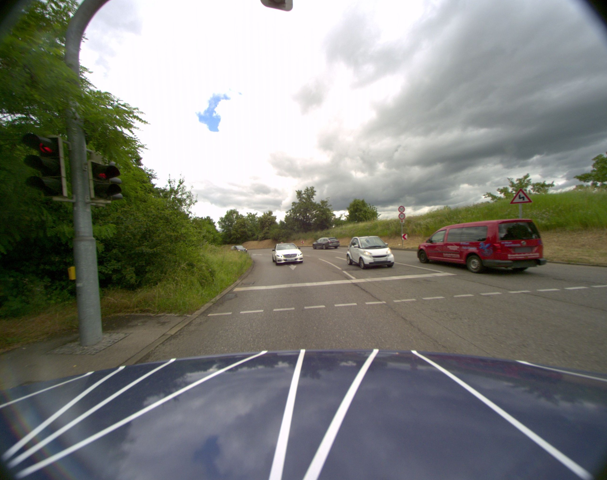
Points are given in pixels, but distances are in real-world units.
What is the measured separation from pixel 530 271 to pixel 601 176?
3045cm

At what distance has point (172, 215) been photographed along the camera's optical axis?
326 inches

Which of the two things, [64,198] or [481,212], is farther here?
[481,212]

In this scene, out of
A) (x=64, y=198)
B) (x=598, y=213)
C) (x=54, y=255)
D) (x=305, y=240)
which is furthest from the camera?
(x=305, y=240)

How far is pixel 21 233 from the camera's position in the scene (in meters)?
3.89

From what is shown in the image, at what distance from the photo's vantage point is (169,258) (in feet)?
21.1

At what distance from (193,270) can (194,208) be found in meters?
3.77

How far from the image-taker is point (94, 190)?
3.21 m

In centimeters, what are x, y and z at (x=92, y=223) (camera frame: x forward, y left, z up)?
(570, 556, 44)

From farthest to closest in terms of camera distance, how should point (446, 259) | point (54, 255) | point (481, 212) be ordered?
point (481, 212), point (446, 259), point (54, 255)

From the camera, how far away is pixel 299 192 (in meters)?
49.0

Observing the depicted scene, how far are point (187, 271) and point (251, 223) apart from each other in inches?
2193

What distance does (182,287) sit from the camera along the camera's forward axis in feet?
20.4

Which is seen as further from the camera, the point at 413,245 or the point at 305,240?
the point at 305,240

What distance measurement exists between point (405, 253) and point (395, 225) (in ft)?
35.1

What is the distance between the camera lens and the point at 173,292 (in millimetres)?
5785

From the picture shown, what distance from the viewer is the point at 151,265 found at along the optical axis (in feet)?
18.9

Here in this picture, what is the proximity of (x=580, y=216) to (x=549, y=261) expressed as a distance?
9848 millimetres

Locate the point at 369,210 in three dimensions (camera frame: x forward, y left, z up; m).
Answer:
(46.45, -14.04, 6.40)

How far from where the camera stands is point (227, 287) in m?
7.93

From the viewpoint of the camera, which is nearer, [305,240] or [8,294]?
[8,294]

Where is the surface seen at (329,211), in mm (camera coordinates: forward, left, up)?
(45339, -5294, 5895)

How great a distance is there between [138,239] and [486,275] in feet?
35.6
